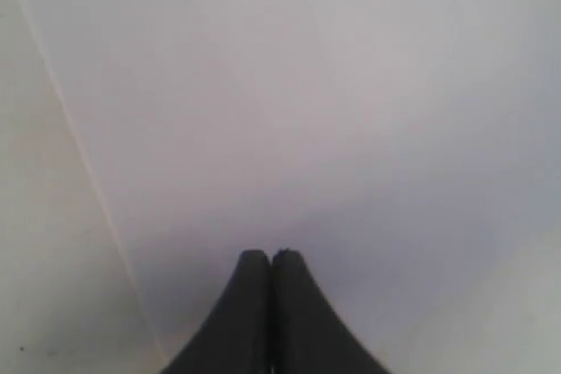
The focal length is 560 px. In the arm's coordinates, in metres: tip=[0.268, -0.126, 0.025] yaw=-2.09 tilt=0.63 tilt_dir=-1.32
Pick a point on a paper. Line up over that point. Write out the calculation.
Paper: pixel (355, 67)
Where the gripper would land: (247, 283)
Offset right in the image ≈ 0.032 m
Offset up in the image ≈ 0.054 m
Image right, in the arm's axes = (cos(yaw), sin(yaw)) = (cos(-2.09), sin(-2.09)) = (-0.496, -0.868)
Image up, in the arm's axes = (-sin(yaw), cos(yaw)) = (0.868, -0.496)
Move = offset right · image right + offset up · image up = 0.032 · (-0.496, -0.868) + 0.054 · (0.868, -0.496) = (0.031, -0.055) m
Goal = tip + move = (0.268, -0.126) + (0.031, -0.055) = (0.299, -0.181) m
Distance to move = √(0.031² + (-0.055)²) = 0.063 m
Lined up before moving (within 0.02 m)? 0.063 ≥ 0.02, so no
